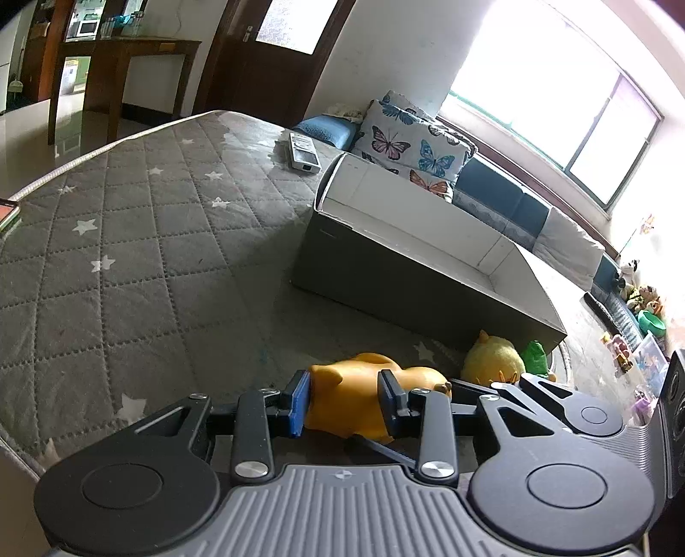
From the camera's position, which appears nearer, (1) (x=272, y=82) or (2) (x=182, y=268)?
(2) (x=182, y=268)

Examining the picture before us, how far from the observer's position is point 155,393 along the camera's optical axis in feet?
0.48

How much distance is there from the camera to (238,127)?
19.84 inches

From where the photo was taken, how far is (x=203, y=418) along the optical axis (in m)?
0.08

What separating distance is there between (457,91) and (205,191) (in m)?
2.62

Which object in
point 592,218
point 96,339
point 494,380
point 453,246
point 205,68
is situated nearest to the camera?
point 96,339

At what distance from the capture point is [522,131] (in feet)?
7.09

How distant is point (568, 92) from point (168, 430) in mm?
3201

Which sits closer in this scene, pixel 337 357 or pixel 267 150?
pixel 337 357

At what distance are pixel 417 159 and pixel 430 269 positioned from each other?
60.70 inches

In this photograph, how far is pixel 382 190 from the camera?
37.5 centimetres

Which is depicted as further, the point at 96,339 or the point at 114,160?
the point at 114,160

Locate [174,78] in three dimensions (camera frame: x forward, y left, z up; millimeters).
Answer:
(1665, 1241, 1619)

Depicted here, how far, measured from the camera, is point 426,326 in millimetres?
267

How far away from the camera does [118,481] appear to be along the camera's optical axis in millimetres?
45

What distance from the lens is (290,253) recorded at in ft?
0.94

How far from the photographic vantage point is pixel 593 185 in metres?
2.21

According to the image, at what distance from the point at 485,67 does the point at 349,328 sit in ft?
9.12

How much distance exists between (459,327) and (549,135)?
2902 millimetres

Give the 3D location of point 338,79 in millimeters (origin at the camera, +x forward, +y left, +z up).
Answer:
(1658, 40, 1384)

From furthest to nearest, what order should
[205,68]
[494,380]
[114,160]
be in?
[205,68] > [114,160] > [494,380]

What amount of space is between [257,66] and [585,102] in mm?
2746

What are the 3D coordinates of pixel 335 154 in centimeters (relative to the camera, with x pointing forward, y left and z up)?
(57.5, 1.7, 28.3)
